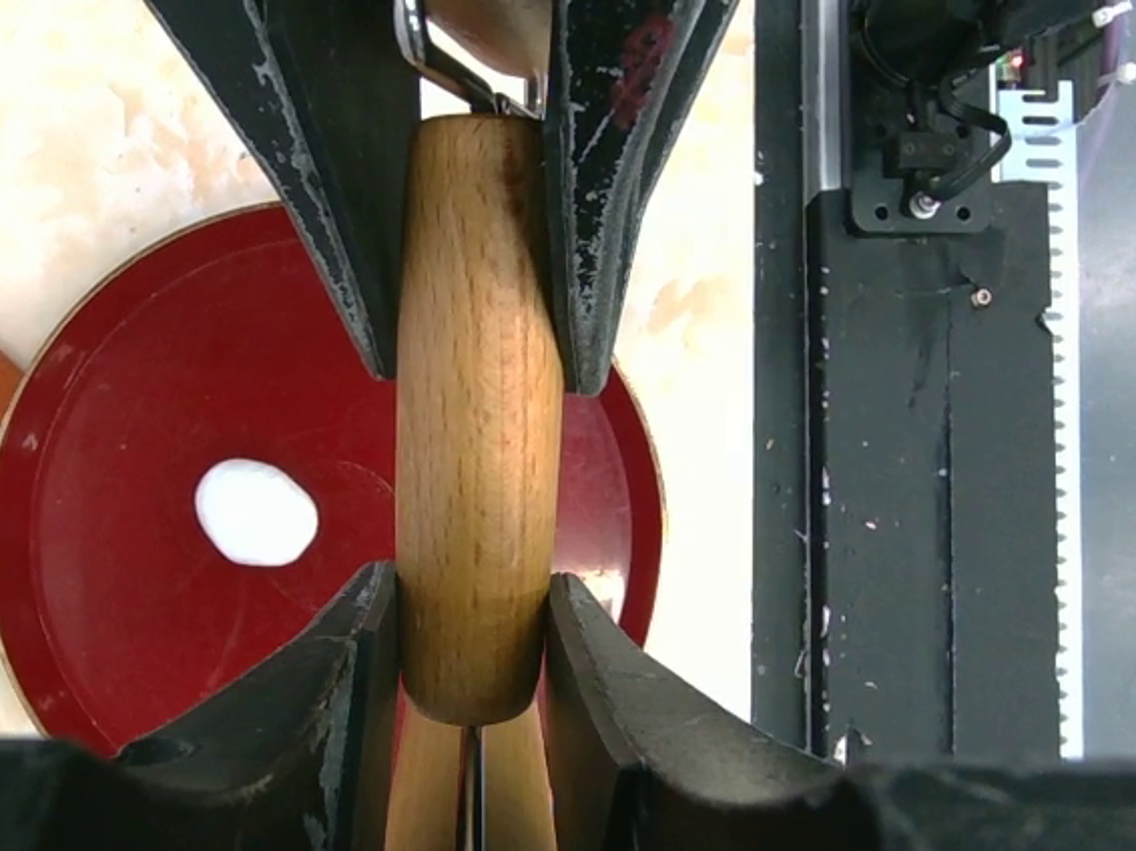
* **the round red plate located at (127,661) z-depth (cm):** 40.0
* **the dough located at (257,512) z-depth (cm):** 37.5
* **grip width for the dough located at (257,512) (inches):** 2.1
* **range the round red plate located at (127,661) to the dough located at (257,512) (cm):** 10.0
